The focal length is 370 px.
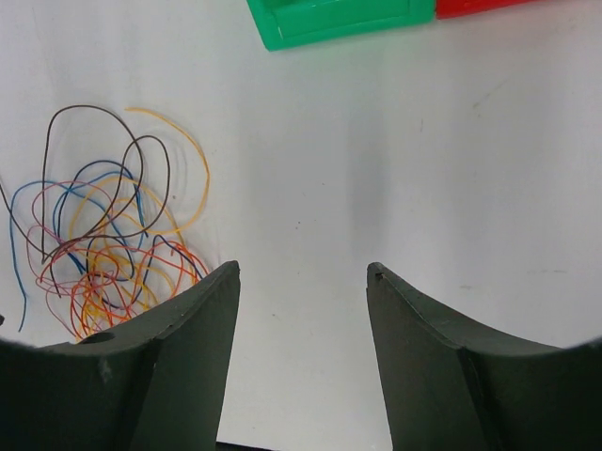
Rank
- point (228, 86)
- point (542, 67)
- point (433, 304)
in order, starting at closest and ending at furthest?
point (433, 304), point (542, 67), point (228, 86)

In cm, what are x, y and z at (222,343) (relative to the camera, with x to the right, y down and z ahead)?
(-2.7, 3.7, 11.8)

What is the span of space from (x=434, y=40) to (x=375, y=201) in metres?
0.12

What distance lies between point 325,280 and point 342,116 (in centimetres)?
13.5

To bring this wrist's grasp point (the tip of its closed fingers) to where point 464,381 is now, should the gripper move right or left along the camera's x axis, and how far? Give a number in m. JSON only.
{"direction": "right", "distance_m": 0.027}

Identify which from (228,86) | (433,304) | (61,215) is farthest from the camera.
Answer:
(61,215)

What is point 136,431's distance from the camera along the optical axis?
6.5 cm

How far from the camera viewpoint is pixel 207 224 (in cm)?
34.1

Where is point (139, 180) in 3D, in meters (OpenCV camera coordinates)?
(-0.161, -0.046, 0.357)

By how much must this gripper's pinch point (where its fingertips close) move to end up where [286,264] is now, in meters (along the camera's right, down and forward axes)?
(-0.015, 0.015, 0.174)

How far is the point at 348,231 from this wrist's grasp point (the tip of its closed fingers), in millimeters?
158

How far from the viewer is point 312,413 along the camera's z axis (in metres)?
0.33

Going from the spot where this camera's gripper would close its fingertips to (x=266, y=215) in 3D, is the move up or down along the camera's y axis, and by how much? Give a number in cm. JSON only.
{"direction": "up", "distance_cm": 2.8}

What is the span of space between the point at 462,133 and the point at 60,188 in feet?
1.30

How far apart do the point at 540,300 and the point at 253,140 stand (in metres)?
0.26

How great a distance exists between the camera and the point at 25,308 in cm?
42.8

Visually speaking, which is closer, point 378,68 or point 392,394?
point 392,394

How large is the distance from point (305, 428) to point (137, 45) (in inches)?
15.36

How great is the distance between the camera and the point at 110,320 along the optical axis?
38.4 centimetres

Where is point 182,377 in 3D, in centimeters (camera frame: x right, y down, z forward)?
(-2.7, 3.3, 8.1)

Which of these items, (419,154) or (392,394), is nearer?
(392,394)

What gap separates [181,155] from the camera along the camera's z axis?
0.34m

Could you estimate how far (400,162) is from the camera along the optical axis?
0.28m

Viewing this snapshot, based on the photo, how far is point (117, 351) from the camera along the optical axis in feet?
0.20

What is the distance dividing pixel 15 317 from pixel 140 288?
194mm

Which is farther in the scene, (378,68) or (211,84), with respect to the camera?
(211,84)

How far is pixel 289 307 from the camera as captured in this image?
0.33 m
